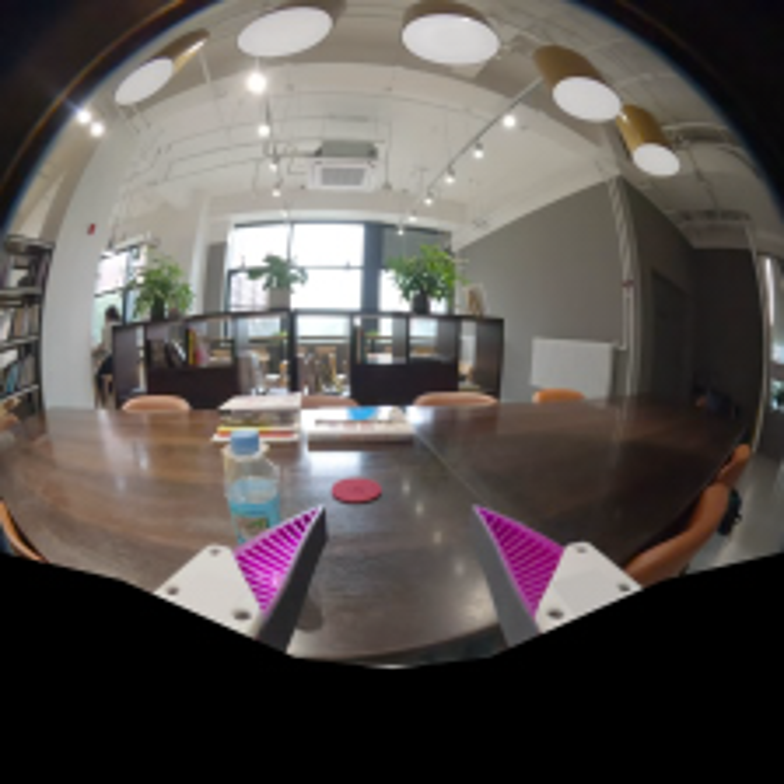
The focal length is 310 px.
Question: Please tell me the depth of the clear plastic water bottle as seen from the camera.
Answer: Approximately 27.7cm

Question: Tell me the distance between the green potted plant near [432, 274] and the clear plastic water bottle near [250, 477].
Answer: Approximately 203.4cm

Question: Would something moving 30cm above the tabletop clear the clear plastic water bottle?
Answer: Yep

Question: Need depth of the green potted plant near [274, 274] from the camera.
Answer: Approximately 193.0cm

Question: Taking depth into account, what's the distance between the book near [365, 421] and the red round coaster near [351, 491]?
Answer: Approximately 36.4cm

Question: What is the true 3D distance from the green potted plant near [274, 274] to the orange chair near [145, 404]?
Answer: Approximately 130.6cm

